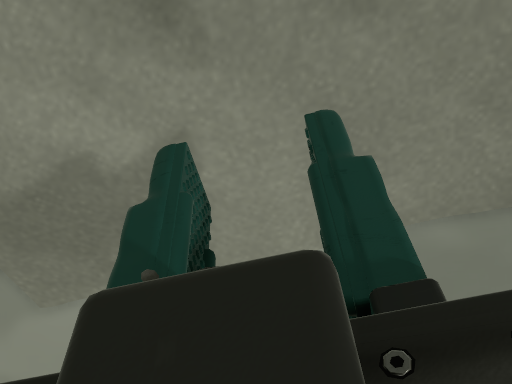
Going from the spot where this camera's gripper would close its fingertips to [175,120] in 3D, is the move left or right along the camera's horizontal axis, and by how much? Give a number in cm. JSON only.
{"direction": "left", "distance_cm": 3.7}

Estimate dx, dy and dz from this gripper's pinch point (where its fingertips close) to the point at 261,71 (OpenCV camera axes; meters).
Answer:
(0.003, -0.043, 0.051)

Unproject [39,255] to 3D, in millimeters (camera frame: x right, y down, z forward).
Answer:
(-120, 35, 267)

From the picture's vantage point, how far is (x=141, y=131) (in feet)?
0.736

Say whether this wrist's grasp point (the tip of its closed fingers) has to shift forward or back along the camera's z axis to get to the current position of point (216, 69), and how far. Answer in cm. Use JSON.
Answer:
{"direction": "forward", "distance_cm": 5.0}

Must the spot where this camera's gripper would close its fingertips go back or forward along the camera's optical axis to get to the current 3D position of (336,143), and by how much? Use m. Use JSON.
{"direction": "back", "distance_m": 0.028}

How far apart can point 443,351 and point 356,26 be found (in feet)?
0.534

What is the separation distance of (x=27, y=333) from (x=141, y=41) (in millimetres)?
218

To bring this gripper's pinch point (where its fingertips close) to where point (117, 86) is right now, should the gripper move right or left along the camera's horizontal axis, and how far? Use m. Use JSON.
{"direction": "left", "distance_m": 0.060}

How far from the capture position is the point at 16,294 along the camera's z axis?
291 millimetres

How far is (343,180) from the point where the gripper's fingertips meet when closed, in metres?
0.048

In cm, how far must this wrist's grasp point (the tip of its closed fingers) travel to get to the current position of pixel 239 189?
9.0

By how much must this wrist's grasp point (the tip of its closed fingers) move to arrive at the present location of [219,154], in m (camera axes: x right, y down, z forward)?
(-0.017, -0.009, 0.076)

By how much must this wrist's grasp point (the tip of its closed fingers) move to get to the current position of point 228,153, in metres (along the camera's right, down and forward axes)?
(-0.013, -0.009, 0.076)

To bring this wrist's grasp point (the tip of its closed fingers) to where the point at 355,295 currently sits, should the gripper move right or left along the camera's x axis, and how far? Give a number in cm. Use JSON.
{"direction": "right", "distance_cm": 1.9}

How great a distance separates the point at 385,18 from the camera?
198 mm

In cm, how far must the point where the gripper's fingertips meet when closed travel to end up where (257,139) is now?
7.4

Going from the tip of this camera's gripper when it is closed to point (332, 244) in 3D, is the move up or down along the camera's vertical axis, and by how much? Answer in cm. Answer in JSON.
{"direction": "down", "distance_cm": 2.0}

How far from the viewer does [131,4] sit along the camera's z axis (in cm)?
19.0
